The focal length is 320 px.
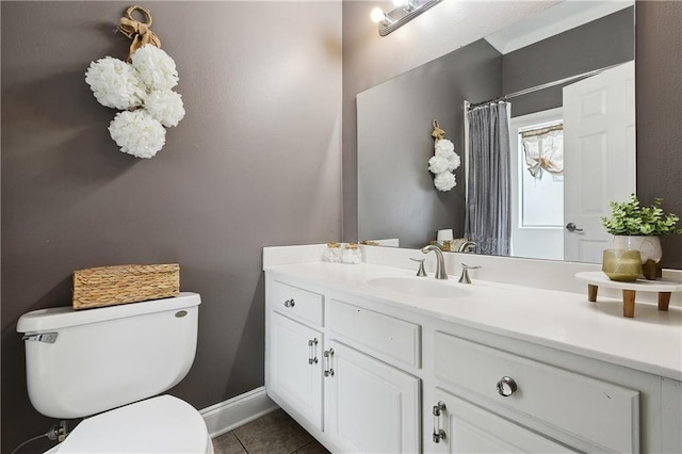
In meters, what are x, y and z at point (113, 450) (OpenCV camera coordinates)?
(-0.59, 0.58, 0.83)

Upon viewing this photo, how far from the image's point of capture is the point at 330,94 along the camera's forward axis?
6.63ft

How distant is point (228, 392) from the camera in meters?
1.61

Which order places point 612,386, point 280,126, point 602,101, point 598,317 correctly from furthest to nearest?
1. point 280,126
2. point 602,101
3. point 598,317
4. point 612,386

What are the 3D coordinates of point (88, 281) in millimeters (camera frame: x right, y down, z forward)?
(-889, 194, 1117)

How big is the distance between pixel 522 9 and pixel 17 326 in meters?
2.15

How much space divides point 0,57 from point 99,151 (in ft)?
1.29

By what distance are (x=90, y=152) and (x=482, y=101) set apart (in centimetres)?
162

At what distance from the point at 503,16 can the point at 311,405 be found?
1.83 m

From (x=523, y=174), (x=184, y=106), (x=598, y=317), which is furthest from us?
(x=184, y=106)

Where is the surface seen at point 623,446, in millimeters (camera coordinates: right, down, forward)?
(532, 411, 595)

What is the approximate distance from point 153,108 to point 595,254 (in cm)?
169

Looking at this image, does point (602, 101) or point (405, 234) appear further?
point (405, 234)

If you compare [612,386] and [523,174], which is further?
[523,174]

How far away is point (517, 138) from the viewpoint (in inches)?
49.9

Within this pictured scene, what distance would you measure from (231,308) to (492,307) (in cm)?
123

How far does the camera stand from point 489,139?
1366 millimetres

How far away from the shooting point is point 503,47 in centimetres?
130

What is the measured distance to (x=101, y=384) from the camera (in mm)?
1096

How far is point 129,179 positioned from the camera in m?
1.33

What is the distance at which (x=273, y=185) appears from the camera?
1.76 m

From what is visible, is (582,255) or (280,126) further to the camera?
(280,126)

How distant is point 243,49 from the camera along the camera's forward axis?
5.44 feet
